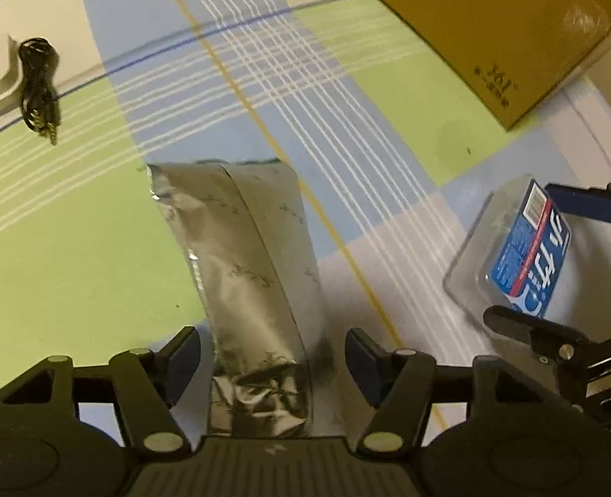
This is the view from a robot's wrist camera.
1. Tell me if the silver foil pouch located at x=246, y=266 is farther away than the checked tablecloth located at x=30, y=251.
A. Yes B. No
B.
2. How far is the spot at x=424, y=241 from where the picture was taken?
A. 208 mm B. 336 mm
A.
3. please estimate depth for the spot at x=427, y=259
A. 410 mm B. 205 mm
B.
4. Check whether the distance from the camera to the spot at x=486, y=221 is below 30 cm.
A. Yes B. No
A.
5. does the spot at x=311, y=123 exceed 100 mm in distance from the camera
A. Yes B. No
A.
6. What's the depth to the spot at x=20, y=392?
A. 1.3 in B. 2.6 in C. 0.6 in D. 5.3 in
B.
